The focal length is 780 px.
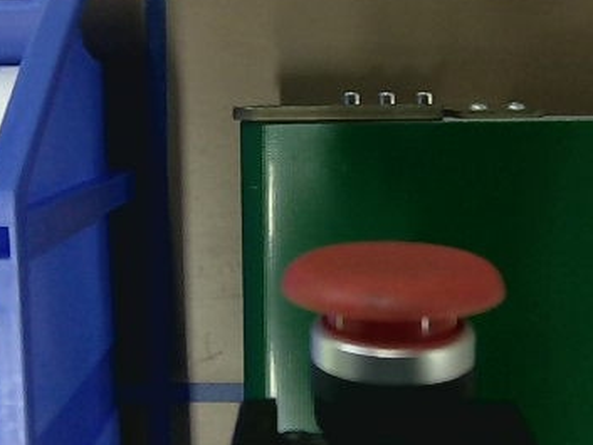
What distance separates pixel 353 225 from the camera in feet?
1.006

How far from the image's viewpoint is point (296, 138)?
0.986 ft

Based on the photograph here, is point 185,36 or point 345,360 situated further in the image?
point 185,36

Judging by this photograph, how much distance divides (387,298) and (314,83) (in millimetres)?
245

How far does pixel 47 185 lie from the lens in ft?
0.921

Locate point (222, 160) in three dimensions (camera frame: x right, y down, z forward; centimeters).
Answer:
(-3.5, -3.0, 37.4)

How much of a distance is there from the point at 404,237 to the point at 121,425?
18.7 centimetres

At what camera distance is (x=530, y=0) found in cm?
35.1

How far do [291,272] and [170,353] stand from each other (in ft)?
0.848

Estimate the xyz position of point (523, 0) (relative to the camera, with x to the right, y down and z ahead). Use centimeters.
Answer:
(10.5, -10.3, 35.1)

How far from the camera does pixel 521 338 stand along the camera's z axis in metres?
0.311

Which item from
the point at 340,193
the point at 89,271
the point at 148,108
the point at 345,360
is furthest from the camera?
the point at 148,108

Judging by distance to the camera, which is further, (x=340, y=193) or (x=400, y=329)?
(x=340, y=193)

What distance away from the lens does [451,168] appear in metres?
0.300

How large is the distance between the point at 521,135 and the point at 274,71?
0.124m

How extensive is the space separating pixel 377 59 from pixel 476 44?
4.7cm

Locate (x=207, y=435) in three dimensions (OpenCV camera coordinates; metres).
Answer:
(-0.044, 0.106, 0.401)

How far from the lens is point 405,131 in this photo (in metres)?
0.298

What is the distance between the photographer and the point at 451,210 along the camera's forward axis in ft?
0.996

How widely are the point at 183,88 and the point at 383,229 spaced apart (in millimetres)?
126

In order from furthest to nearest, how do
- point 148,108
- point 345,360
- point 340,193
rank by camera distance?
point 148,108
point 340,193
point 345,360

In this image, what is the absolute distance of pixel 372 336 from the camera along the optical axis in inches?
5.38

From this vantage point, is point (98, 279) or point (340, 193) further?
point (98, 279)
